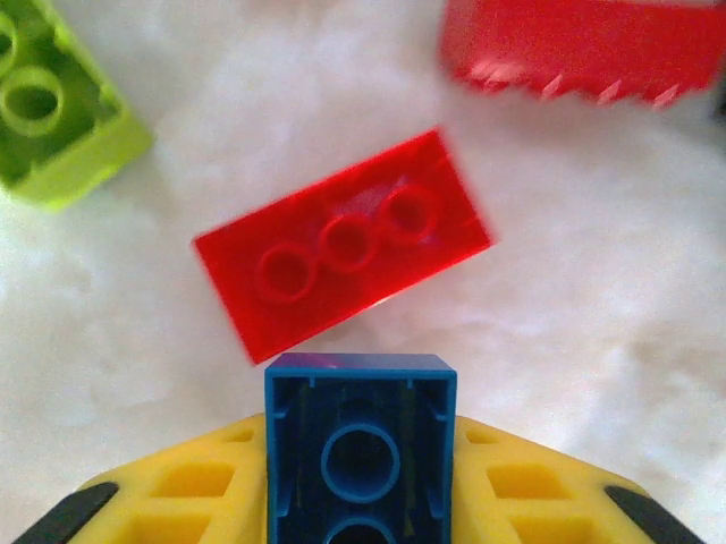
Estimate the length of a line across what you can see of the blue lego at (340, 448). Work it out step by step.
Actual size ≈ 3.0 cm
Edges: (267, 448), (452, 448)
Size in pixels = 452 - 267 = 185 px
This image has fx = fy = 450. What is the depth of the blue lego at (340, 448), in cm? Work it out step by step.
Depth = focal length * actual size / size in pixels = 450 * 3.0 / 185 = 7.3 cm
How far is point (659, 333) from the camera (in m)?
0.135
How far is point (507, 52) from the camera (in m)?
0.103
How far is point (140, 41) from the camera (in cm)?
12.2
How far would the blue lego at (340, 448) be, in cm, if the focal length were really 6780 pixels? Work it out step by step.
Depth = focal length * actual size / size in pixels = 6780 * 3.0 / 185 = 109.9 cm
